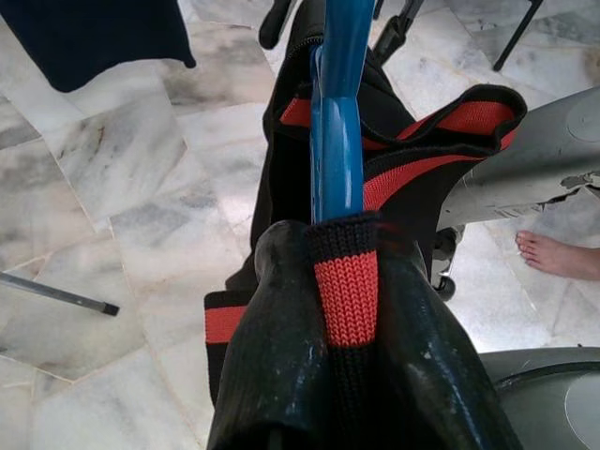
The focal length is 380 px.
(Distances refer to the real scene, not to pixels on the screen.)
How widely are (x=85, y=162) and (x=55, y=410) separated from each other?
0.601 meters

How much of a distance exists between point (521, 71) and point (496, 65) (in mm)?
87

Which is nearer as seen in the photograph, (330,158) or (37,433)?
(330,158)

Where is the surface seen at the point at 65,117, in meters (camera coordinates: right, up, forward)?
(-0.672, 0.297, 1.050)

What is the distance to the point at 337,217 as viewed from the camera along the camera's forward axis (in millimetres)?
68

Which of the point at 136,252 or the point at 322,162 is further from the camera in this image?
the point at 136,252

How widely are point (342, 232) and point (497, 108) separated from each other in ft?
0.276

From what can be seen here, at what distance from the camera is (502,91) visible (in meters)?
0.115

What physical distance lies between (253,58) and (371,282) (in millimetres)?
1218

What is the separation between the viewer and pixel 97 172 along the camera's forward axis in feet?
3.271

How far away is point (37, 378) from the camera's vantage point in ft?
2.693

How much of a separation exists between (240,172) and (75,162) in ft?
1.454

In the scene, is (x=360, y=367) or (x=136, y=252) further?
(x=136, y=252)

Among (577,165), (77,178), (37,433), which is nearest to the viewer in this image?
(577,165)

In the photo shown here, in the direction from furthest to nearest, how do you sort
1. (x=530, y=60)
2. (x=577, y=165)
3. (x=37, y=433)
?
(x=530, y=60) → (x=37, y=433) → (x=577, y=165)

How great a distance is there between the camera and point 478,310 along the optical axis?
0.906 m

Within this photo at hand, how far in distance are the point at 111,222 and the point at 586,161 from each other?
972 millimetres

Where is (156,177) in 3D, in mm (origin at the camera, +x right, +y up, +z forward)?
(-394, 122, 996)

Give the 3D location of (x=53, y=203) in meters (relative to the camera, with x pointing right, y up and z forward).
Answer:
(-0.646, 0.051, 0.964)

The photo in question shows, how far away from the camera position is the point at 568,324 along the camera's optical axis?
91.1cm

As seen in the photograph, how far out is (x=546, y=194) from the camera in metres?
0.292

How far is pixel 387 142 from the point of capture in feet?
0.389

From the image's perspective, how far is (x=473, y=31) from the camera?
124.2 cm
